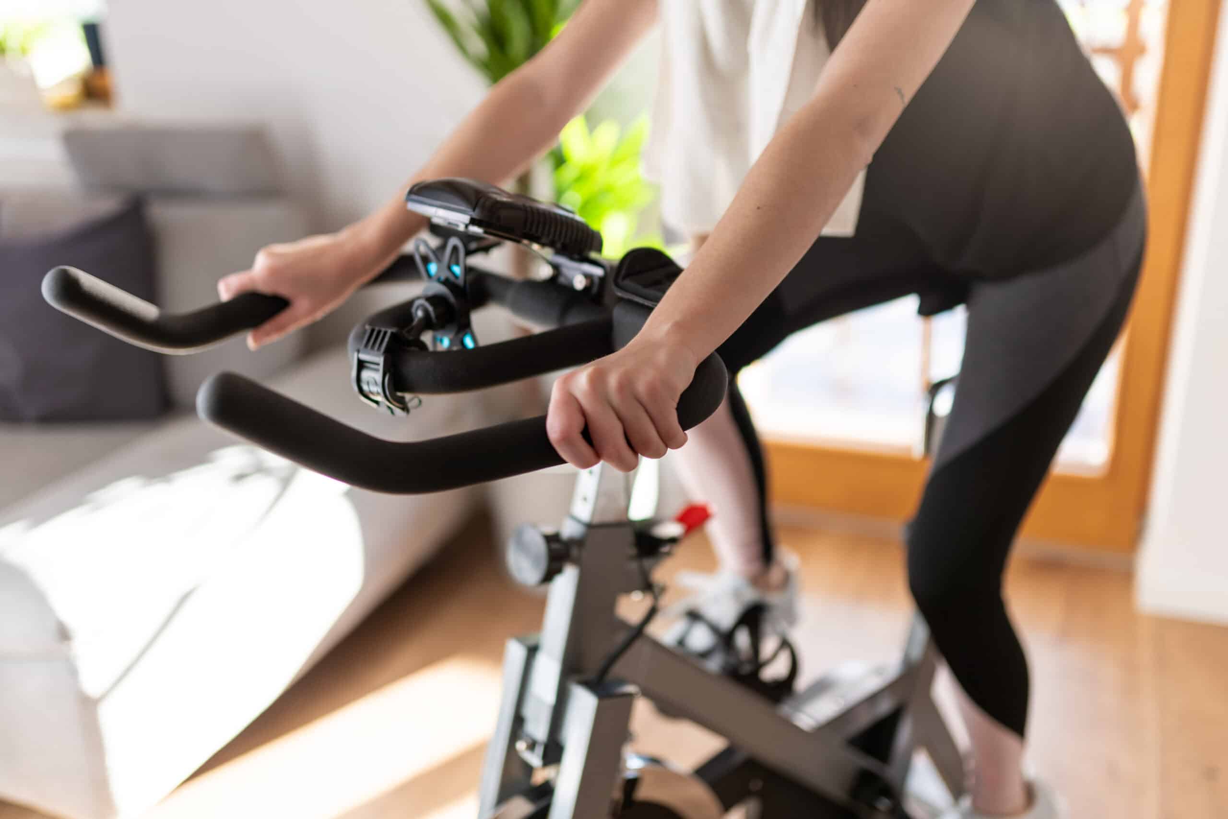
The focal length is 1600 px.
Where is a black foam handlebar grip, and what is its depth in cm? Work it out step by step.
Position in the image: (410, 457)
Endpoints: (207, 420), (724, 398)
Size in pixels = √((724 − 207)² + (420 − 398)²) = 517 px
Real size ≈ 33.5 cm
Depth = focal length × real size / size in pixels = 1600 × 33.5 / 517 = 103.7 cm
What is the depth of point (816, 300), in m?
1.55
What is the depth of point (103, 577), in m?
1.72
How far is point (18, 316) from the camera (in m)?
2.25
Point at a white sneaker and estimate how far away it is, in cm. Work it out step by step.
Position in the image: (728, 607)
Endpoints: (666, 631), (796, 586)
Size in pixels = √((796 − 666)² + (631 − 586)²) = 138 px
Real size ≈ 15.2 cm
Depth = focal length × real size / size in pixels = 1600 × 15.2 / 138 = 176.2 cm
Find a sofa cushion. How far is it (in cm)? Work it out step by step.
Position in the image: (174, 160)
Endpoints: (66, 150), (275, 165)
Size in pixels = √((275 − 66)² + (165 − 150)²) = 210 px
Real size ≈ 31.5 cm
Depth = focal length × real size / size in pixels = 1600 × 31.5 / 210 = 240.0 cm
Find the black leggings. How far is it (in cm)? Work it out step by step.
Position in the image: (981, 425)
Endpoints: (963, 278), (996, 719)
Size in pixels = √((996 − 963)² + (719 − 278)²) = 442 px
Real size ≈ 42.4 cm
Depth = focal length × real size / size in pixels = 1600 × 42.4 / 442 = 153.5 cm
